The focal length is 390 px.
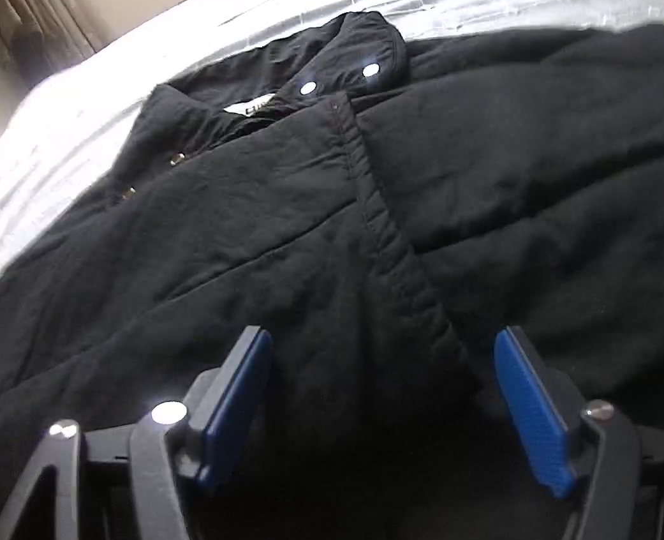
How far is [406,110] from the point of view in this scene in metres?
0.162

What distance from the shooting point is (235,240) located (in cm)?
14.0

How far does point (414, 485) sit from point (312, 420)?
3.6 centimetres

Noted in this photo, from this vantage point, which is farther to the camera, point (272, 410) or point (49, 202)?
point (49, 202)

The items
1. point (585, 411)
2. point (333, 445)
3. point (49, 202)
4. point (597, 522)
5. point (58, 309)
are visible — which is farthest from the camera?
point (49, 202)

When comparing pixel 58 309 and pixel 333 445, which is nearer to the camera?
pixel 333 445

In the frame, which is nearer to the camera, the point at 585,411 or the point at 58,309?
the point at 585,411

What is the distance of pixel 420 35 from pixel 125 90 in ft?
1.400

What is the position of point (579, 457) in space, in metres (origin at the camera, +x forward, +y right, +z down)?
(0.058, 0.045, 0.037)

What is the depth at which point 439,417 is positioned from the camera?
0.104 meters

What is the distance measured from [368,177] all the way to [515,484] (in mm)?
111

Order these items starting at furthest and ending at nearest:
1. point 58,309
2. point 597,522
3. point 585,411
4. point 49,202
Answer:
point 49,202
point 58,309
point 585,411
point 597,522

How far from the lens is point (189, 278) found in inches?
5.40

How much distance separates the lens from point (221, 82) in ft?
0.991

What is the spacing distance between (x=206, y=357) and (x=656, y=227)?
0.149 meters

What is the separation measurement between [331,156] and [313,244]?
4.4 centimetres

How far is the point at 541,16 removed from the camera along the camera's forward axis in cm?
26.7

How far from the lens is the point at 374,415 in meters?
0.104

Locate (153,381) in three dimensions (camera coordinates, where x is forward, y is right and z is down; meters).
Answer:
(0.120, -0.061, 0.038)

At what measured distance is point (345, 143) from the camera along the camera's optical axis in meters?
0.151

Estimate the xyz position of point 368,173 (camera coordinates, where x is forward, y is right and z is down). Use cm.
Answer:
(13.7, 1.3, -3.4)

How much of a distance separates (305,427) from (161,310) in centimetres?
6.6

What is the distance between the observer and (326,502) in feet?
0.355
